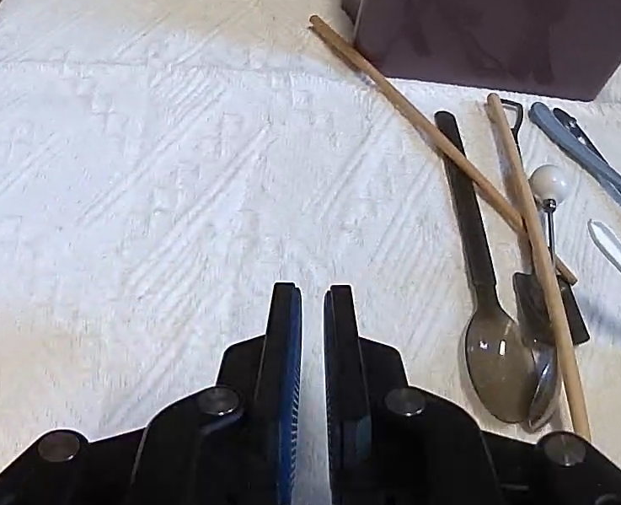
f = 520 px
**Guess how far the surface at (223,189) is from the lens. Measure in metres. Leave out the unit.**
0.224

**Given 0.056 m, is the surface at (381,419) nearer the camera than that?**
no

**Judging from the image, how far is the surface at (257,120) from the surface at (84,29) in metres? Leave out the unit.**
0.121

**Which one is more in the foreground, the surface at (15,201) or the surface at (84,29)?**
surface at (15,201)

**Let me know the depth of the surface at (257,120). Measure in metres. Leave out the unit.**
0.246

